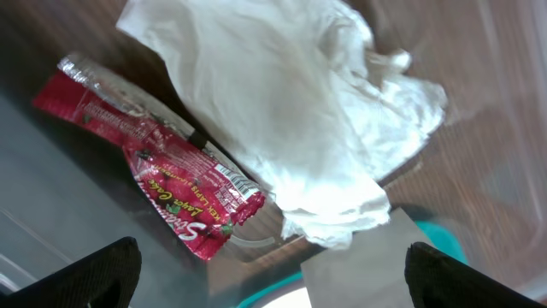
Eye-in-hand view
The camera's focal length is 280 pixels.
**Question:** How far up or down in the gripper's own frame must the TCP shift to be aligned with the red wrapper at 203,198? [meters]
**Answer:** Down 0.033 m

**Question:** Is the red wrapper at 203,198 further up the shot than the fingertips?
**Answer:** Yes

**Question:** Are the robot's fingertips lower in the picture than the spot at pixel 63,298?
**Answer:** No

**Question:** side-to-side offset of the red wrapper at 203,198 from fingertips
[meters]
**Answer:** Left 0.045 m

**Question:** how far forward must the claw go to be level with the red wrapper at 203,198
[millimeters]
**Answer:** Around 80 mm

